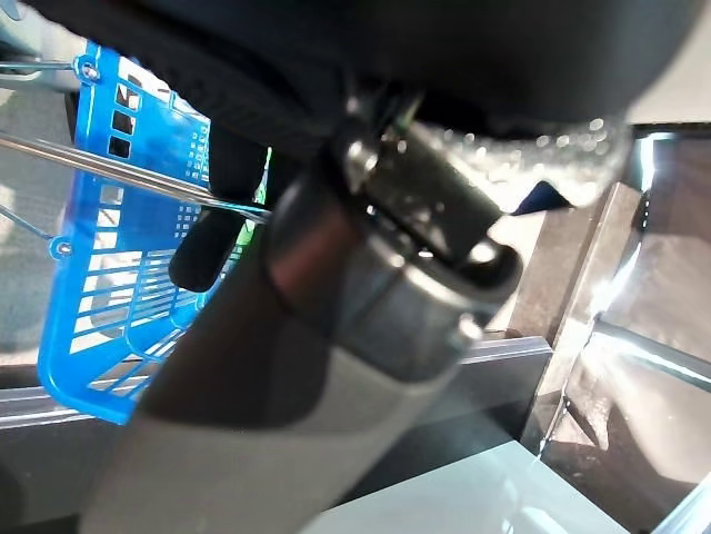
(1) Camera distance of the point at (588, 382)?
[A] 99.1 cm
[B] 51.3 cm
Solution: A
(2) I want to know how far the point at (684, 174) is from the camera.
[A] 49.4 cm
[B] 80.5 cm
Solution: B
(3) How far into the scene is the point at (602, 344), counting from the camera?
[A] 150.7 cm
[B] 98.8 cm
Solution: B
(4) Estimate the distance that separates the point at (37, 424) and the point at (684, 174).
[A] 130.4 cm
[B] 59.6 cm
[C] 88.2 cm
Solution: A
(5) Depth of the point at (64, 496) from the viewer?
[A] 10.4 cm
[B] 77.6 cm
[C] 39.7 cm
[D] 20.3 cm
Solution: C
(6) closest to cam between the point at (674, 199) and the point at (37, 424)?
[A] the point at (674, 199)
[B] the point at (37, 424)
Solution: B
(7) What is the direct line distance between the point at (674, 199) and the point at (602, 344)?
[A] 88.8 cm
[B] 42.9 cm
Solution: B
